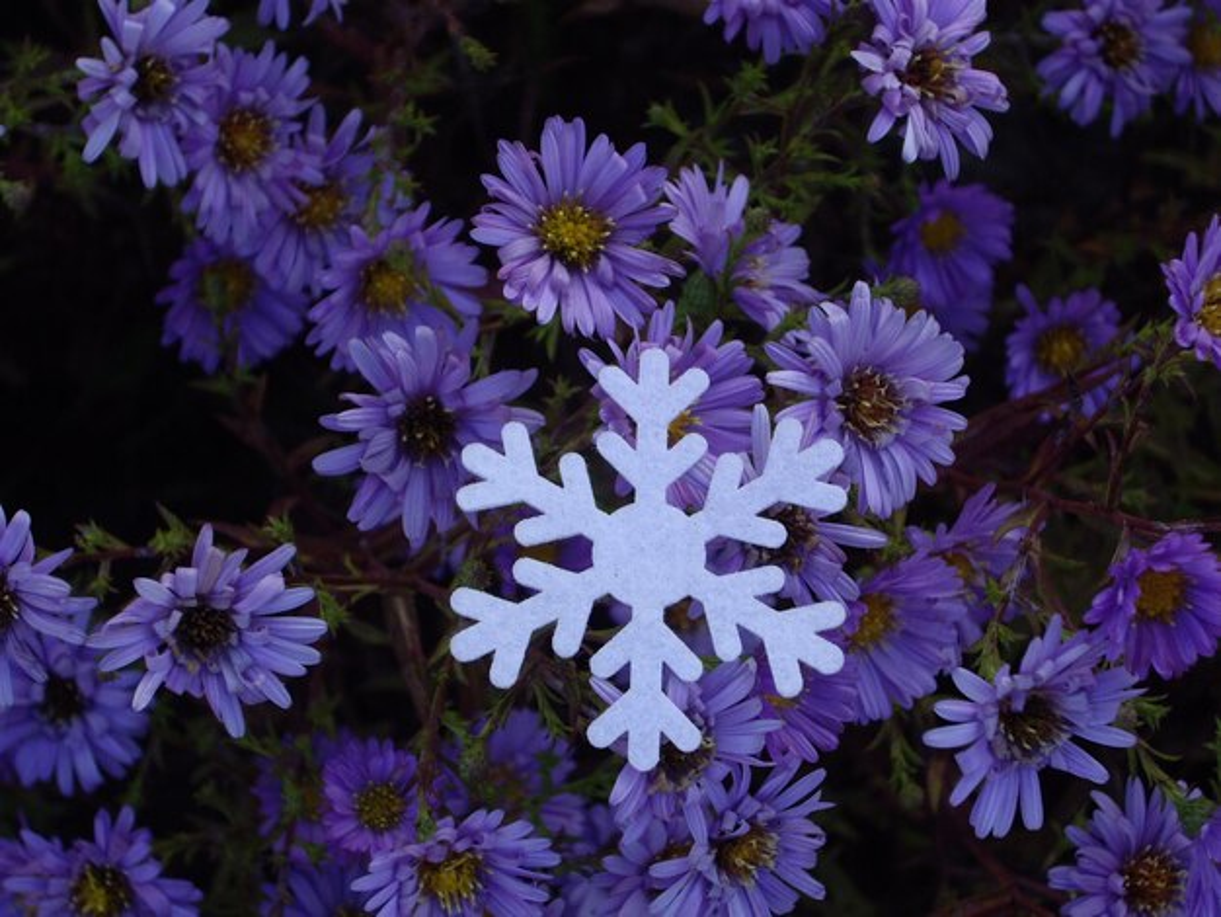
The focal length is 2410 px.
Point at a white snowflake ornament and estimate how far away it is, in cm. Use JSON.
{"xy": [650, 557], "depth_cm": 31.3}
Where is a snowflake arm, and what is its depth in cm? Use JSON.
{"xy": [644, 691], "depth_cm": 31.3}
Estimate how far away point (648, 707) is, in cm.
31.3
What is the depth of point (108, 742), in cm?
41.6
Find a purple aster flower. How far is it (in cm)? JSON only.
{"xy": [215, 633], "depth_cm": 35.9}
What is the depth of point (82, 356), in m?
0.490
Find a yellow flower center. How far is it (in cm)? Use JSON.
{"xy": [574, 233], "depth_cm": 36.6}
